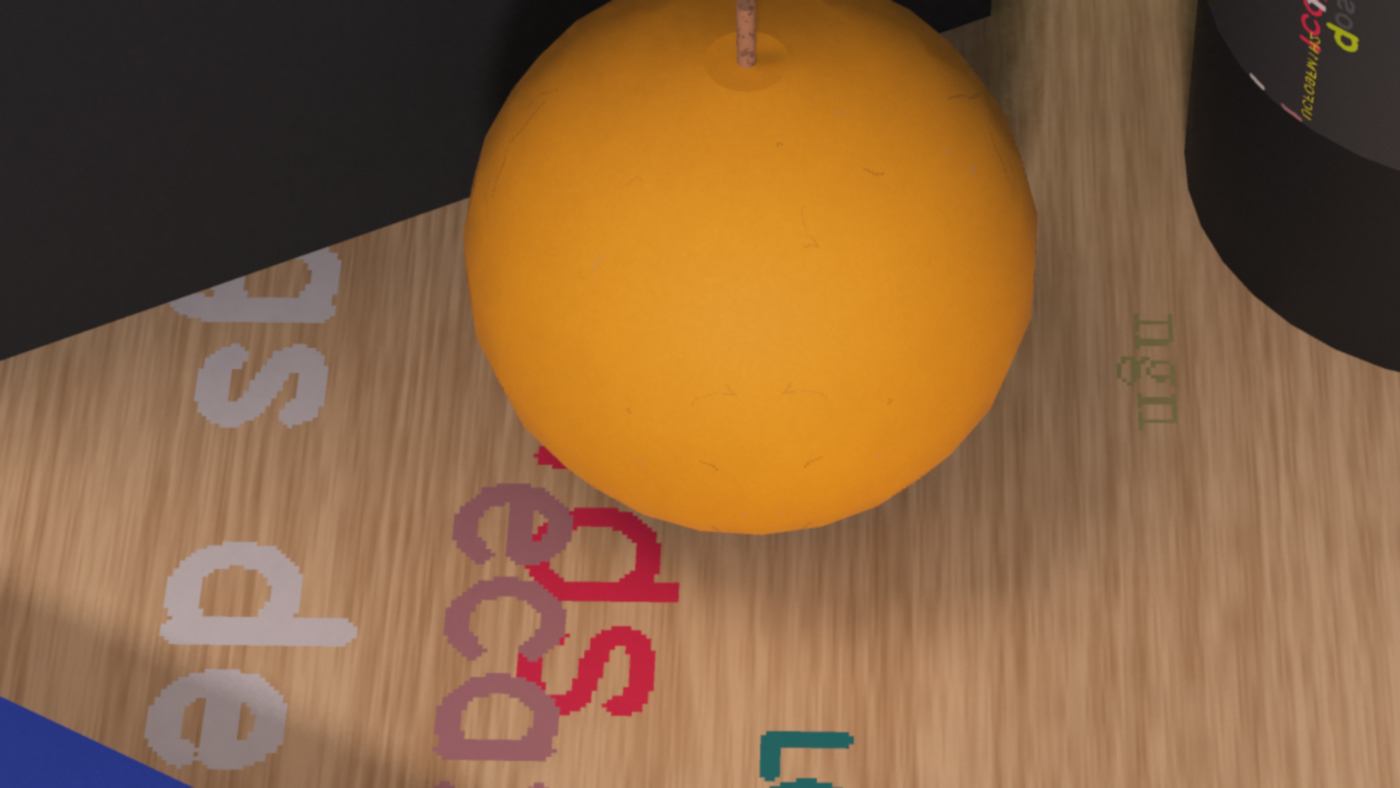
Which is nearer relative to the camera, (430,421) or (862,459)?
(862,459)

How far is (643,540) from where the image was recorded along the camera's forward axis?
0.595 meters

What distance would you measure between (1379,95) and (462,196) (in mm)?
142

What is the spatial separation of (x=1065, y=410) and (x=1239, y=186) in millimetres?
41

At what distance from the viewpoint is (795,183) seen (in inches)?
21.47

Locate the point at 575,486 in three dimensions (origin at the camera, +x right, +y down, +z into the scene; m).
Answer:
(-0.018, 0.013, 0.602)

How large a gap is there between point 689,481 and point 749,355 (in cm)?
2.3

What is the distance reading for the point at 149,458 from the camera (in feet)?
1.991

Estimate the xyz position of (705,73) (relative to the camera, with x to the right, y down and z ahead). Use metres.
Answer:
(0.001, -0.041, 0.553)

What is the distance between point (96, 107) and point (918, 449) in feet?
0.411

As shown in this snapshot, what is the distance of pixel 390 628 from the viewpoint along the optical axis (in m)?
0.586

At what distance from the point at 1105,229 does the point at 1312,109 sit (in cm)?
5.4

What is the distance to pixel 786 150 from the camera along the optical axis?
54.7 centimetres

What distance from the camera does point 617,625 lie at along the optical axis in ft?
1.920

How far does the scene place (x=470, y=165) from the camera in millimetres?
634

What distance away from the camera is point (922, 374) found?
555mm

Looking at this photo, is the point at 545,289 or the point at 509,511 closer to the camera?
the point at 545,289

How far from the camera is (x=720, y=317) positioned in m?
0.545

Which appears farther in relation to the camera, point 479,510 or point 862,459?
point 479,510

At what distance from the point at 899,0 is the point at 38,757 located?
7.22 inches

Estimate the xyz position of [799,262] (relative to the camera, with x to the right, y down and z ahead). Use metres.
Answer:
(0.013, -0.017, 0.544)
